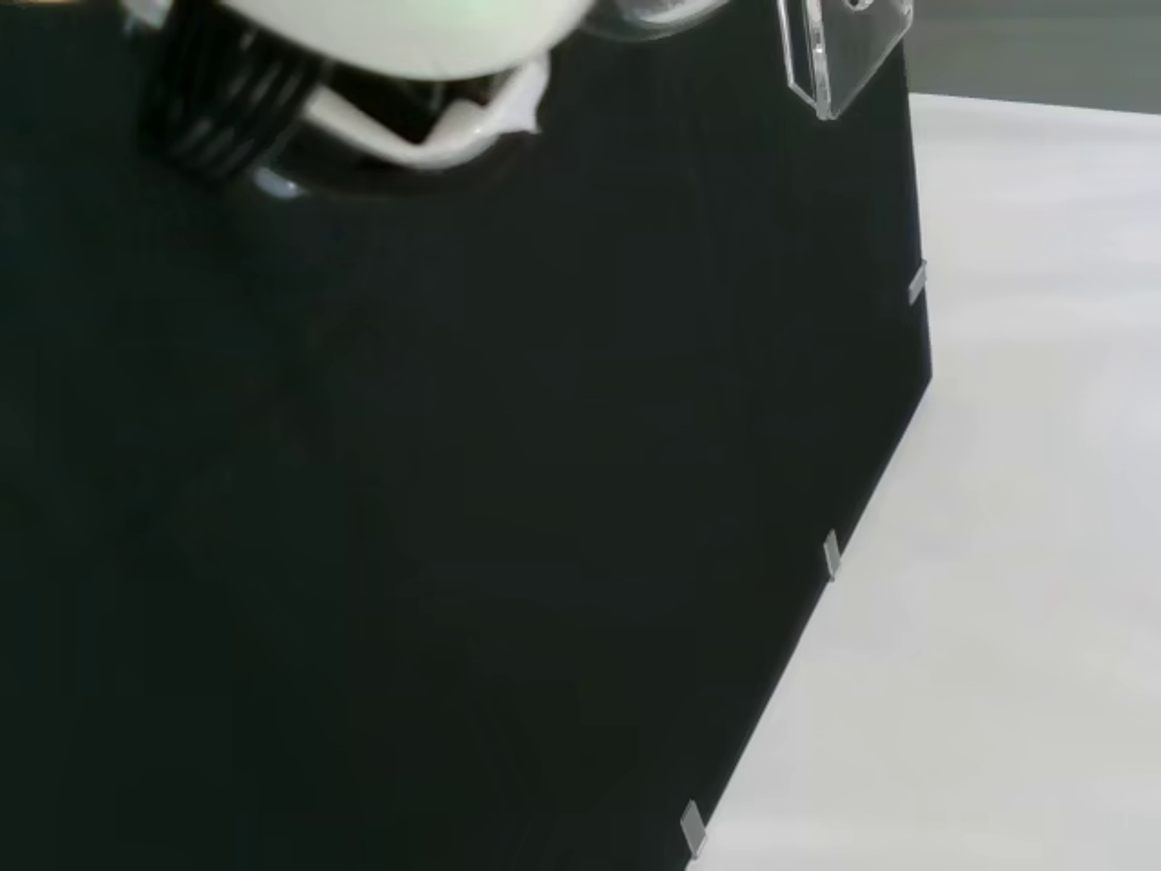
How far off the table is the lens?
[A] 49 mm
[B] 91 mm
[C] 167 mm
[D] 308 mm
D
